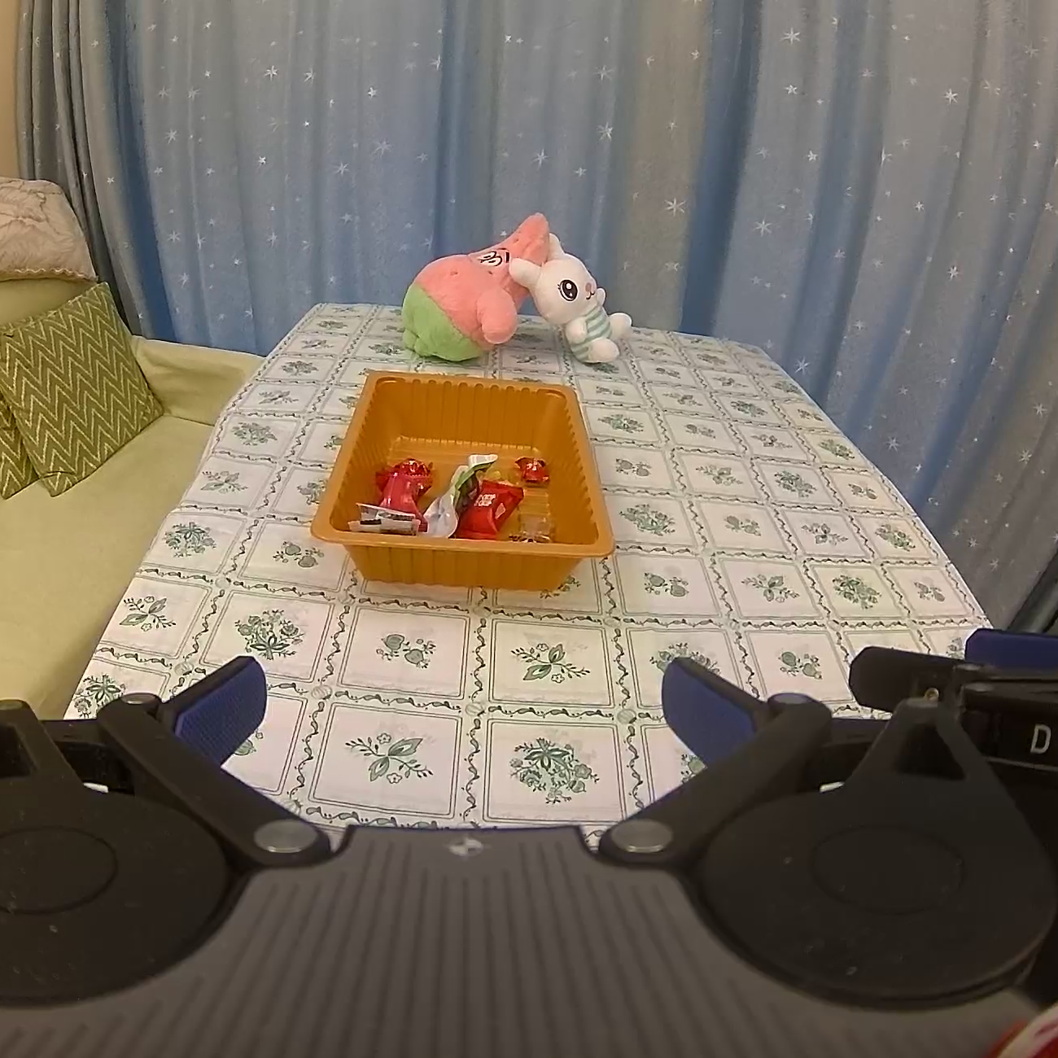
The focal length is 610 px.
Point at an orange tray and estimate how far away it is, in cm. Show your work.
Position in the image: (461, 561)
Endpoints: (331, 474), (601, 490)
Span in the image = sqrt((601 - 331)**2 + (490 - 474)**2) = 270 px
Actual span ~ 21.6 cm
Distance from the camera = focal length * actual span / span in the image = 610 * 21.6 / 270 = 48.8 cm
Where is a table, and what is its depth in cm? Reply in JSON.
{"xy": [725, 570], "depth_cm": 50.3}
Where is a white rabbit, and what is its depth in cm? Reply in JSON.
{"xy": [575, 300], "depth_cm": 77.6}
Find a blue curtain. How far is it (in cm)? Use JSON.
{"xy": [644, 122], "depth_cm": 81.8}
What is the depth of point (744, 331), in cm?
102.6
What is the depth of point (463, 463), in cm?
61.4
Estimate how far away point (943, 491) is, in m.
1.09
